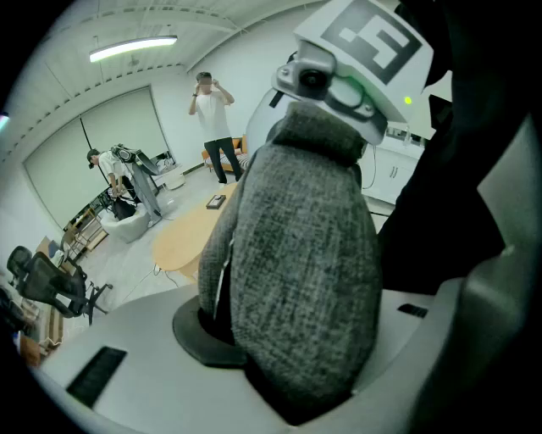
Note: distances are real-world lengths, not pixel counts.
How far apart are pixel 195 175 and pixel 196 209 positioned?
248.6cm

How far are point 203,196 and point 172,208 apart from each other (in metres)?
0.609

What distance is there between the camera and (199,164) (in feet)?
10.480

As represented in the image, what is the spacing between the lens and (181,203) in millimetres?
1956

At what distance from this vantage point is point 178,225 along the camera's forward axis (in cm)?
84.8

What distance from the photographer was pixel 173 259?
0.626 metres

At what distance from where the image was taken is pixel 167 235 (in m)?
0.783

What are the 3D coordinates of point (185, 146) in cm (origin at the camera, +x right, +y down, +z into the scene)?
(-222.9, -179.8, 275.5)

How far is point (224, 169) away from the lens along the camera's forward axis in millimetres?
2415

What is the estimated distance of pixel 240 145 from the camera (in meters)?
2.451

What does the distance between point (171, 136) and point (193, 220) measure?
10.542 ft

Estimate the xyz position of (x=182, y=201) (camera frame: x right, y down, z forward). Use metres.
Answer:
(-1.577, -0.240, 2.011)

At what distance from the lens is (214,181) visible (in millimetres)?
2399

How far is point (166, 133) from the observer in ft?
7.636

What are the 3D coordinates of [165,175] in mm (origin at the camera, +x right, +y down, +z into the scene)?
(-2328, -878, 2290)
